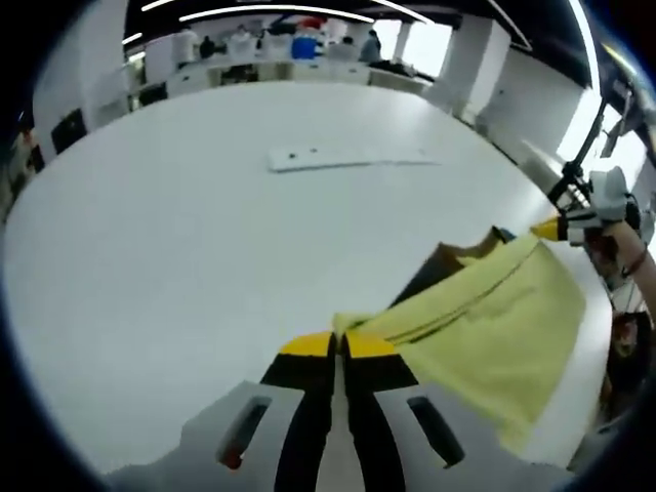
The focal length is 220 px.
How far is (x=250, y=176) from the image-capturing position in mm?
221

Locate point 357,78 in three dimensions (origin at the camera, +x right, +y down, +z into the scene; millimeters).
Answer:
(210, -1661, 1757)

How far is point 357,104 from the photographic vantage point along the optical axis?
1.573 ft

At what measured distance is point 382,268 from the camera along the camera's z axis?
0.567ft

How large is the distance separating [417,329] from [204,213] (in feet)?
0.67

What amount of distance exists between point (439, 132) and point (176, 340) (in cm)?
61.7

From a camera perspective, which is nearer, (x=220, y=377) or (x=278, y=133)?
(x=220, y=377)

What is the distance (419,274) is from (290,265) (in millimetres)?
104

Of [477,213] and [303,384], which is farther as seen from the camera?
[477,213]

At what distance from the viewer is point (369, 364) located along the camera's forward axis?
0.08 m

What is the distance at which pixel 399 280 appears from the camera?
16.7 cm

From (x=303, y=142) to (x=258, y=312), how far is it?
0.794 ft

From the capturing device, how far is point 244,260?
156 millimetres

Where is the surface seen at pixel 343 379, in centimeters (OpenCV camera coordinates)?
(0.4, 8.4, 11.3)

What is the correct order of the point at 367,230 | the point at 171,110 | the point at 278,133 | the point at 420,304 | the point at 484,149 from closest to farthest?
the point at 420,304, the point at 367,230, the point at 278,133, the point at 171,110, the point at 484,149

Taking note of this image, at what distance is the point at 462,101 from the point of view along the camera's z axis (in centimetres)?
247.7

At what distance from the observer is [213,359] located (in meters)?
0.11

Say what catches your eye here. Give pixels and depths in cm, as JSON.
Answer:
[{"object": "yellow garment", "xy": [482, 338], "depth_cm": 13.4}, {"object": "white table", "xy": [205, 237], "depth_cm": 16.2}, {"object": "flat white strip", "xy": [350, 156], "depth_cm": 27.9}]
